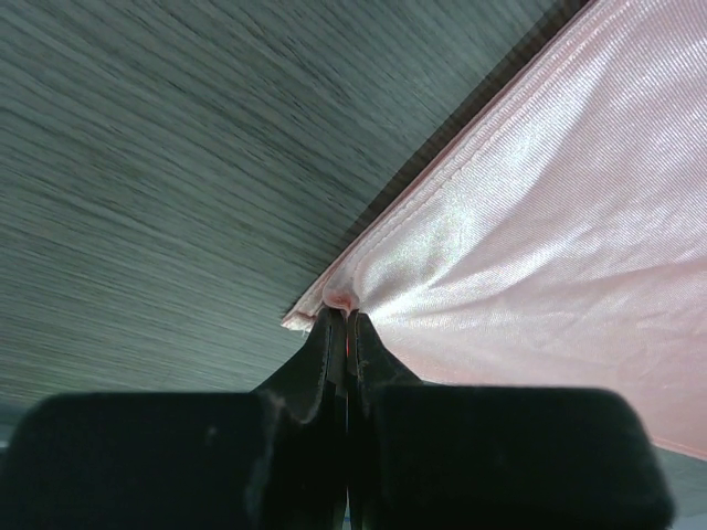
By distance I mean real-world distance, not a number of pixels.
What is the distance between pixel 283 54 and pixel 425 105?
0.111ft

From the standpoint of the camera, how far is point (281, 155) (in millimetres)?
105

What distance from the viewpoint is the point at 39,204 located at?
10.5cm

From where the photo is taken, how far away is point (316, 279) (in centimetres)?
13.9

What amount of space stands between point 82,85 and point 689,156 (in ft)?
0.52

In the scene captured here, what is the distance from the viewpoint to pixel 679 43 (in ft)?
0.32

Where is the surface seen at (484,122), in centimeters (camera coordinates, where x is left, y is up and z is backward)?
(-3.2, 3.5, -10.5)

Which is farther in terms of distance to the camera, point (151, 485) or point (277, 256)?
point (277, 256)

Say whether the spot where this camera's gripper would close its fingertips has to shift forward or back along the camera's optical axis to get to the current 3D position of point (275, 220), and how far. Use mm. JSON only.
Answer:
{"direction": "back", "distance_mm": 30}

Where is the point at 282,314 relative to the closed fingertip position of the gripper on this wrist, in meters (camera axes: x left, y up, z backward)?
(0.022, 0.002, -0.001)

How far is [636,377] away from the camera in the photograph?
0.24 meters

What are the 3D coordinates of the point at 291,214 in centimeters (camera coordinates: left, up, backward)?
(1.7, 1.4, -11.8)

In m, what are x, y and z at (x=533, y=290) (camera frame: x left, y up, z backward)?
(-0.067, -0.009, -0.162)

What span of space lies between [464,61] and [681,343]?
20.1cm

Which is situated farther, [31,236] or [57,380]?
[57,380]

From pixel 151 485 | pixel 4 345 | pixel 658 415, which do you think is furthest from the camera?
pixel 658 415

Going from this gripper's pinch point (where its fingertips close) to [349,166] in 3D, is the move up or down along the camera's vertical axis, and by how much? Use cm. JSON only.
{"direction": "up", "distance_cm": 4.4}

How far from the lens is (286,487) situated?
42 mm

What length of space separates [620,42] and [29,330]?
185 mm

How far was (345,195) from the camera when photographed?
11.6 cm

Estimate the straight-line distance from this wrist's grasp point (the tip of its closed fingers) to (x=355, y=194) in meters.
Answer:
0.05

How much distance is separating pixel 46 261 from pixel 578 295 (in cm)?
18.0

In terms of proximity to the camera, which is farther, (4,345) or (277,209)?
(4,345)

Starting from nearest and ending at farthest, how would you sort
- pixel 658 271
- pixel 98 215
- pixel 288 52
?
pixel 288 52 → pixel 98 215 → pixel 658 271

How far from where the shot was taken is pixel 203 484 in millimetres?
30

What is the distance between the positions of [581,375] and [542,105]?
16.9 centimetres

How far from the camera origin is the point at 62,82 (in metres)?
0.09
